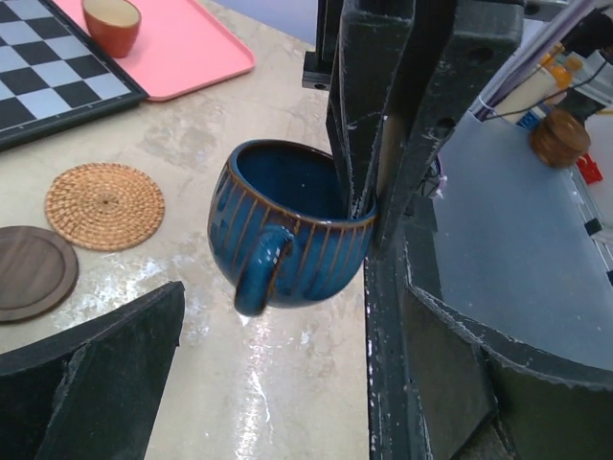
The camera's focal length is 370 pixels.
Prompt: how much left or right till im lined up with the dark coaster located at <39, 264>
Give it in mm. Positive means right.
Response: -228

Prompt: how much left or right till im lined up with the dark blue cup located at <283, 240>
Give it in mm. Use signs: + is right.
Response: -3

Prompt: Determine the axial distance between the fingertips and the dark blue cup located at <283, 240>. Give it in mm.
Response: 18

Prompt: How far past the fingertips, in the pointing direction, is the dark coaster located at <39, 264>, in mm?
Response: 115

